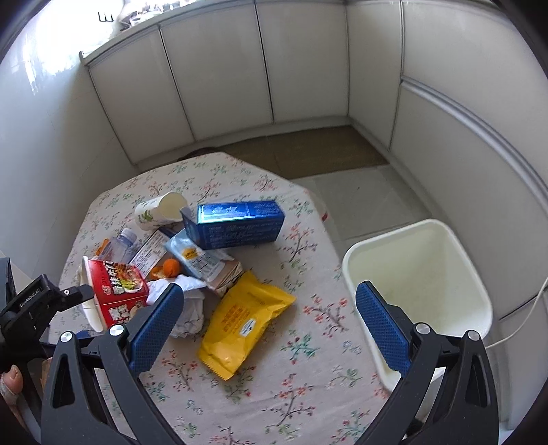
Query: Which side should I shove the white bin at (419, 266) from, right or left, so it slides out of the frame across the more distant side edge?
Result: right
Query: Suppose the image is rotated 180 degrees. Which of the yellow snack packet at (240, 319) or the paper cup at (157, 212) would end up nearer the bottom edge?
Result: the paper cup
Query: Looking from the camera, where would a wedge on the paper cup stop it from drifting sideways into the yellow snack packet at (240, 319), right or left?
Result: right
Query: A lid slides in horizontally and hides the paper cup only after hiding the yellow snack packet at (240, 319). From which side of the image does it enter: right or left?
Result: right
Query: With y pointing up, when moving the mouse from the yellow snack packet at (240, 319) to the paper cup, is the vertical offset positive or negative?
Result: positive
Query: In a 1x2 grid whose cells are indexed by increasing x, which cell contains the white bin at (419, 266), column 0 or column 1?
Result: column 1
